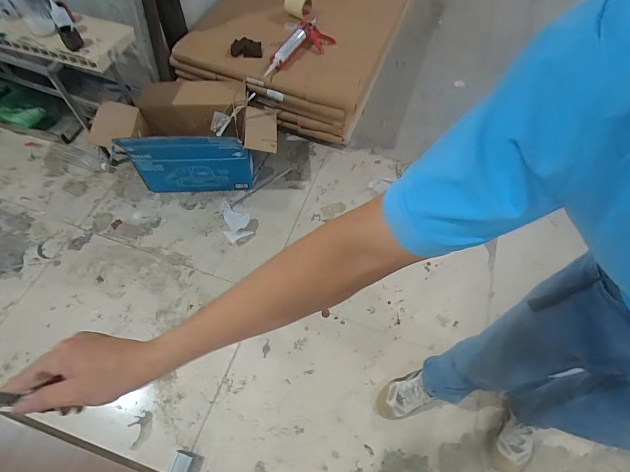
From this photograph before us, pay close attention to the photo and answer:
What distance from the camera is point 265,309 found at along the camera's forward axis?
0.371 metres

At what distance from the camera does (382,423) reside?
1.124m

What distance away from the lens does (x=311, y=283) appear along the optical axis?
36.1cm

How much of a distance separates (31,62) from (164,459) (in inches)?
58.24

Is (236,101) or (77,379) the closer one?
(77,379)

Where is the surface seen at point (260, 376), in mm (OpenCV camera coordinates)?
(-186, 475, 1184)

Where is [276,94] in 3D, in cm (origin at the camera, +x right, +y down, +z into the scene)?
(-17.1, -63.4, 156.3)

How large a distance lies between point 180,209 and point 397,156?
103.8 cm

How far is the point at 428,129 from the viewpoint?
1.707 metres

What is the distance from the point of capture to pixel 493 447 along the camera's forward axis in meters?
1.104

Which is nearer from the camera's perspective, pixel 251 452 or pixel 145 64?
pixel 251 452

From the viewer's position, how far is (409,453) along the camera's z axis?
1.088 metres

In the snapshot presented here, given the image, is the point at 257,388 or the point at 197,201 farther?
the point at 197,201

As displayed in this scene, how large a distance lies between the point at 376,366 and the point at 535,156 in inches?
44.08

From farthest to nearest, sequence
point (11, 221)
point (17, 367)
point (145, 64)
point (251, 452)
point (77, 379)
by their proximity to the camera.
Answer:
1. point (145, 64)
2. point (11, 221)
3. point (17, 367)
4. point (251, 452)
5. point (77, 379)

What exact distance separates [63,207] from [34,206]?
0.146 metres

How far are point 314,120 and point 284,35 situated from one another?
0.643 metres

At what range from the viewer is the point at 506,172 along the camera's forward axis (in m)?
0.231

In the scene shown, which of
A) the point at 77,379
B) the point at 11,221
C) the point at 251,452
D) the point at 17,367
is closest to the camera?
the point at 77,379

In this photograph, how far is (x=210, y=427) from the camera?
110.2cm

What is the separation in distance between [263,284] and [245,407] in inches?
37.08

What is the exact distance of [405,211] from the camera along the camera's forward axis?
0.955ft

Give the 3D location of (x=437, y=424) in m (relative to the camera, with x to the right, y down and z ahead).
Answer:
(0.392, 0.606, 1.120)
